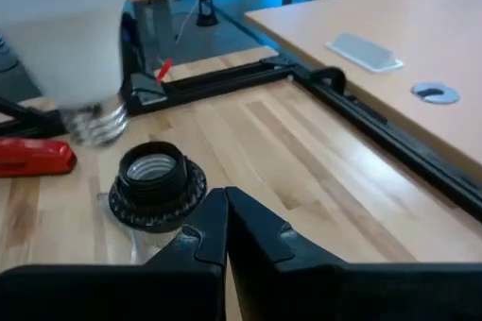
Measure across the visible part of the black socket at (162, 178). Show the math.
Physical size ≈ 4.6 cm
Opposite edges: (124, 223), (183, 155)
Size in pixels = √((183 − 124)² + (223 − 155)²) = 90 px
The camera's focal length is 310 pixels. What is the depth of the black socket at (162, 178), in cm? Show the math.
Distance from the camera = focal length × physical size / size in pixels = 310 × 4.6 / 90 = 15.8 cm
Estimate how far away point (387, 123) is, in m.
0.55
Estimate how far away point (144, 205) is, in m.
0.15
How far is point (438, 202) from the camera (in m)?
0.39
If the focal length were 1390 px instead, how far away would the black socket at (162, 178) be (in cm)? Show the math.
Distance from the camera = focal length × physical size / size in pixels = 1390 × 4.6 / 90 = 71.0 cm
